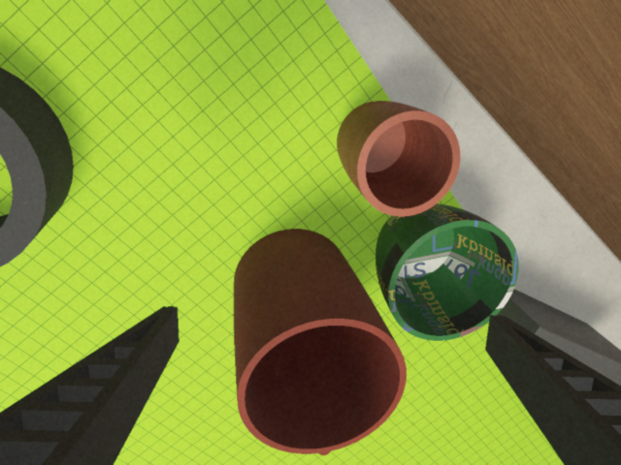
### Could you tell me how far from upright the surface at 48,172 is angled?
1°.

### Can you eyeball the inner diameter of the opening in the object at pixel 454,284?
7.6 cm.

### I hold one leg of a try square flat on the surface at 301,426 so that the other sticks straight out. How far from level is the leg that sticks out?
0°.

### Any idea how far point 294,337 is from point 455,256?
13.0 cm.

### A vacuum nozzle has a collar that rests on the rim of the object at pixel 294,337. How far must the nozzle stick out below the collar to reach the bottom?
10.7 cm.

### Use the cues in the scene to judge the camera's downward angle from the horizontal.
64°.

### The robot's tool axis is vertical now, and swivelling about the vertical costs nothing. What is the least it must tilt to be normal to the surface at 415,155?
85°.

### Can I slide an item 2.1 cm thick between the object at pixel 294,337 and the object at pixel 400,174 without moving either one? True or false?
True.

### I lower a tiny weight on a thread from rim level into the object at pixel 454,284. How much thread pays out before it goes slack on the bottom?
5.6 cm.

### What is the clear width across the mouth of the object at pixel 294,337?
7.9 cm.

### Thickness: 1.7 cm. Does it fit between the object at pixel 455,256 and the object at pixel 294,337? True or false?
False.

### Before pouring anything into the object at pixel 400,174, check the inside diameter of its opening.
4.8 cm.

